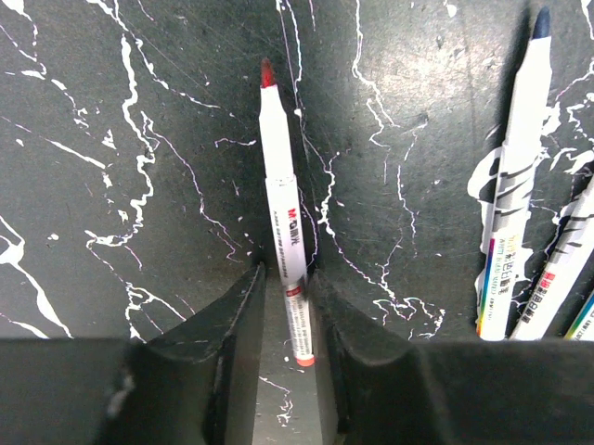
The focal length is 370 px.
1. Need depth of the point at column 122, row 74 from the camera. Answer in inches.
Estimated at 4.1 inches.
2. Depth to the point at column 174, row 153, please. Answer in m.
The camera is 0.118 meters from the point at column 174, row 153.
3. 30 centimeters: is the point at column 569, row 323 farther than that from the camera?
no
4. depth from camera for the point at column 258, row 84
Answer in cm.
10.5 centimeters, roughly.
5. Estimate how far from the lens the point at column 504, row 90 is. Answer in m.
Around 0.104 meters.
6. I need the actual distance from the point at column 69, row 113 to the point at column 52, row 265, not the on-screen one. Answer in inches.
Close to 2.8 inches.
